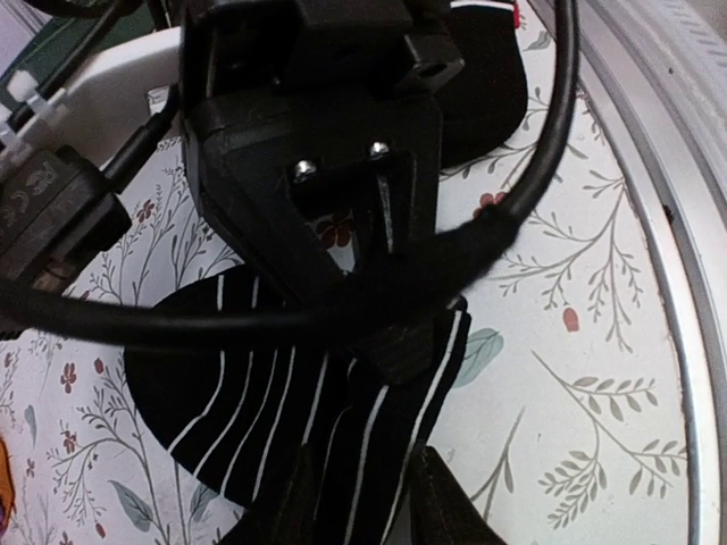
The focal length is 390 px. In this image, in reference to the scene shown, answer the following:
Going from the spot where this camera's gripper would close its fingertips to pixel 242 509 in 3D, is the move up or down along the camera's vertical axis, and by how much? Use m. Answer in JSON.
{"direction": "down", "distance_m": 0.035}

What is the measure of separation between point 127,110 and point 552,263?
14.2 centimetres

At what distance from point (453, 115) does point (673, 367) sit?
0.425ft

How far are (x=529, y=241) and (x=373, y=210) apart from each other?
0.060 metres

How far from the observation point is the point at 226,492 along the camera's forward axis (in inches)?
4.63

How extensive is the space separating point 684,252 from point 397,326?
11.5 centimetres

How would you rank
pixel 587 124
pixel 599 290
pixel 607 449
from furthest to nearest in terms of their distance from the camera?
pixel 587 124, pixel 599 290, pixel 607 449

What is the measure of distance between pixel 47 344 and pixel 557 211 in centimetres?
27.9

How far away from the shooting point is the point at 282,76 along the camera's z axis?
7.7 cm

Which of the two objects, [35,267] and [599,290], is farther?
[599,290]

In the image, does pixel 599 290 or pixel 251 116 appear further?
pixel 599 290

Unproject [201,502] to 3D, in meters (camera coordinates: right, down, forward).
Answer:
(-0.060, 0.090, 0.120)

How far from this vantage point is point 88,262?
86 millimetres

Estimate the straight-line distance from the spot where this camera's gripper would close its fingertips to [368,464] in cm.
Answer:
0.9

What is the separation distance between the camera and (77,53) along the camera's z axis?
64 mm

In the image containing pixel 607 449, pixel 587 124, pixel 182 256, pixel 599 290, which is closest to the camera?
pixel 607 449

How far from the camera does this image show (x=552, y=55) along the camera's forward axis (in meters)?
0.168

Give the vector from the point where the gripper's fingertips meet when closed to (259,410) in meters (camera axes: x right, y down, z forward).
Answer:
(-0.036, -0.001, 0.034)

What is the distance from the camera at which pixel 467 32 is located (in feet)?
0.566

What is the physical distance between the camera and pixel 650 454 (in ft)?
0.291

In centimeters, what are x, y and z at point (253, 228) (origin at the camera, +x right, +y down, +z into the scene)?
(-2.5, -0.9, 8.8)

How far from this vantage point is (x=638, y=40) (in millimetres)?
157

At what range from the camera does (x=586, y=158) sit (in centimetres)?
13.8

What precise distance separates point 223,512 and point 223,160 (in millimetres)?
122

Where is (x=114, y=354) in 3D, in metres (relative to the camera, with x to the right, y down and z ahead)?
(-0.121, 0.043, 0.161)

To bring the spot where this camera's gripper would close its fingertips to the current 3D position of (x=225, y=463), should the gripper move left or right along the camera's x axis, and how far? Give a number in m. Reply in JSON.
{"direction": "left", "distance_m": 0.049}
